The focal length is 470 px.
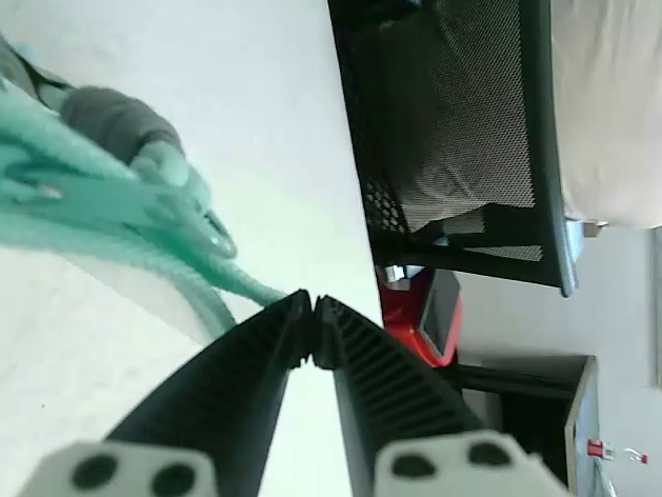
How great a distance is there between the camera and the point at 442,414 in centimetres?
9.2

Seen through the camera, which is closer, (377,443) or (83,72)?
(377,443)

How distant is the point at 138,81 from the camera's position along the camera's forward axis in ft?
0.95

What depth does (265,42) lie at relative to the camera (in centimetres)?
37.1

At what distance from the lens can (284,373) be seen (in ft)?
0.37

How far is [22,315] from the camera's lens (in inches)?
9.58

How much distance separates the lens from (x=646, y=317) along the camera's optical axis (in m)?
1.98

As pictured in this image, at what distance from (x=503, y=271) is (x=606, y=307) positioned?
5.727 ft

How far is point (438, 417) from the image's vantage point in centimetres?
9.1

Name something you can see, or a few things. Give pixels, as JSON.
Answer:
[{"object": "pouch", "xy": [91, 183]}]

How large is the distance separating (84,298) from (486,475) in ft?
0.82

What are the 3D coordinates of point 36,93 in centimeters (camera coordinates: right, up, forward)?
(-14.8, 7.8, 24.2)

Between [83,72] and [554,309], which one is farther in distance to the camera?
[554,309]

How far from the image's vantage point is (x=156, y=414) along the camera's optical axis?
0.09 metres

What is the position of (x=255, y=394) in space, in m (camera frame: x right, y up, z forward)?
(-0.016, -0.030, 0.098)

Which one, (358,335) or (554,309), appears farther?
(554,309)

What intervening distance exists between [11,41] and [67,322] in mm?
146

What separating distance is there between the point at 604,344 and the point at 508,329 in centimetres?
40.6
